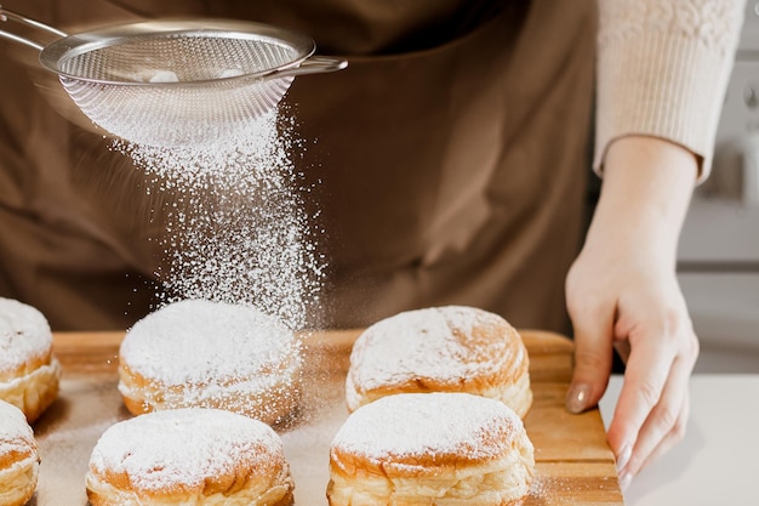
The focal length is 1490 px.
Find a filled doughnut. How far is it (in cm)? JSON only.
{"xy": [440, 357], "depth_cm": 76.6}
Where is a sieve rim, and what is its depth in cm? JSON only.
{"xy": [175, 29], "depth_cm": 69.8}
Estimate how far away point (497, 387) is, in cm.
76.0
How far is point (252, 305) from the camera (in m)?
0.759
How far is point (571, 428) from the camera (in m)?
0.778
